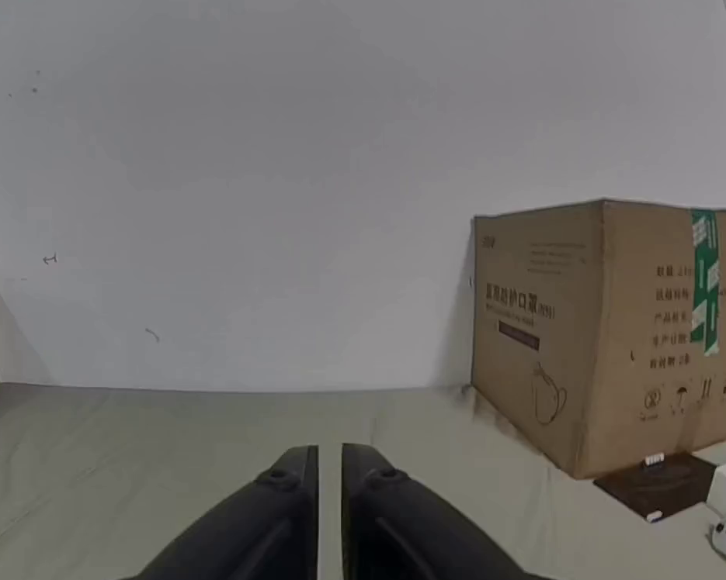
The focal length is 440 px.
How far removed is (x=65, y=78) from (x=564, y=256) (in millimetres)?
1431

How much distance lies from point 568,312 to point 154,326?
1.05 meters

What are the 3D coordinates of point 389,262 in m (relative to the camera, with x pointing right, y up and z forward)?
(0.074, 0.077, 1.230)

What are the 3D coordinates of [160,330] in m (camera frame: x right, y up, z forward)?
(-0.571, -0.120, 1.158)

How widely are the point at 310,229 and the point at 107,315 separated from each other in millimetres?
645

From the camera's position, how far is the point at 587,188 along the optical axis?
4.216 feet

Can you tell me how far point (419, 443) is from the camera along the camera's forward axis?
0.88m

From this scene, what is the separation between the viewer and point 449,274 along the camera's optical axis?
1.26 meters

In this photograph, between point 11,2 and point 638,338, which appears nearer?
point 638,338

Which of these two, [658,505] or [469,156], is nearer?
[658,505]

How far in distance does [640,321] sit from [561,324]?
0.16 m

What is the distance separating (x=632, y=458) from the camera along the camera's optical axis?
70.0 centimetres

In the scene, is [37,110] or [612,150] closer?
[37,110]

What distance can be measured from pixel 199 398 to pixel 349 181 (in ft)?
2.37

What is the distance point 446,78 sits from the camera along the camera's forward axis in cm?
119.4

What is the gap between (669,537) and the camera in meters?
0.47

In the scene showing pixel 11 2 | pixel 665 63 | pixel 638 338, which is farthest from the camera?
pixel 665 63

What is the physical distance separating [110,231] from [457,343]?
106.0 cm

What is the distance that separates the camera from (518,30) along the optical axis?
1.20 meters

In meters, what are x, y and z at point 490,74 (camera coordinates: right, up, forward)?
(0.399, 0.651, 1.208)

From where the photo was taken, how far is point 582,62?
1.24m

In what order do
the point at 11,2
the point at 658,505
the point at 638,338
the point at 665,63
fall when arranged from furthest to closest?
the point at 665,63, the point at 11,2, the point at 638,338, the point at 658,505

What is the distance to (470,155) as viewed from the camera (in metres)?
1.23
